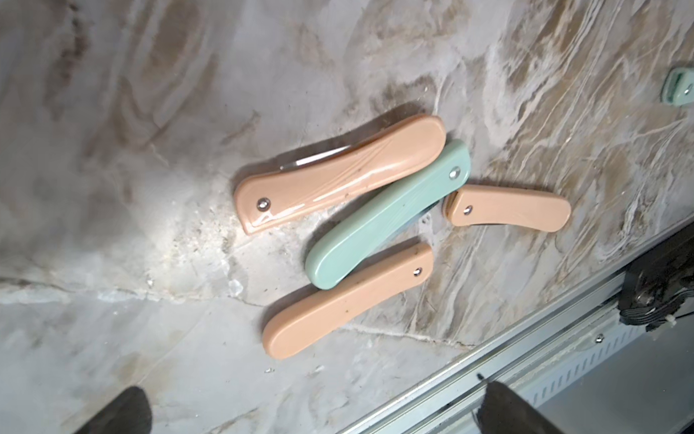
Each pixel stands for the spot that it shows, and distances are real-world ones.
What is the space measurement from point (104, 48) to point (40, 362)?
11.6 cm

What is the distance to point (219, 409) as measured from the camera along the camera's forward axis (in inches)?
6.85

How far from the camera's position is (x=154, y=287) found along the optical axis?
13.3cm

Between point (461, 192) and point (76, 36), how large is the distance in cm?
17.0

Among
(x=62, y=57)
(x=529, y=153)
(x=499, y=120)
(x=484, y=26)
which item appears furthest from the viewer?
(x=529, y=153)

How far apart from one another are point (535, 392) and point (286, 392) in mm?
260

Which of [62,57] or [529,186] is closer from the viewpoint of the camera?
[62,57]

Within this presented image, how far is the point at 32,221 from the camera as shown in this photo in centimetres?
10.4

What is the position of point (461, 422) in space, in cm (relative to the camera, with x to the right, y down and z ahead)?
(9.2, 15.8, 29.2)

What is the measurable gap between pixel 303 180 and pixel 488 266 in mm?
149

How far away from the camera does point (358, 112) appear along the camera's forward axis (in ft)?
0.477

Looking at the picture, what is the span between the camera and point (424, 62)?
0.151 metres

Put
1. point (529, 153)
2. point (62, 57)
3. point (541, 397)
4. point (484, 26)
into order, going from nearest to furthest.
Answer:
point (62, 57), point (484, 26), point (529, 153), point (541, 397)

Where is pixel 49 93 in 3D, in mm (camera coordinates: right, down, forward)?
(-92, -36, 94)

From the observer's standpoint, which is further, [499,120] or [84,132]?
[499,120]

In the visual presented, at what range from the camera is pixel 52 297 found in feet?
0.381

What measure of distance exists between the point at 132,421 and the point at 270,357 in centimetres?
9.7

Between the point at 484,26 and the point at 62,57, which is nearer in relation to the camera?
the point at 62,57

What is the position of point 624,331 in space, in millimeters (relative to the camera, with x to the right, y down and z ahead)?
(274, 106, 368)

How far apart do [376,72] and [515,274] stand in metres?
0.174

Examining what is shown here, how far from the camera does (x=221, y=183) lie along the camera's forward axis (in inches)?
5.10

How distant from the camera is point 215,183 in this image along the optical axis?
12.8 cm

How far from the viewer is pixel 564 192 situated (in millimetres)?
234
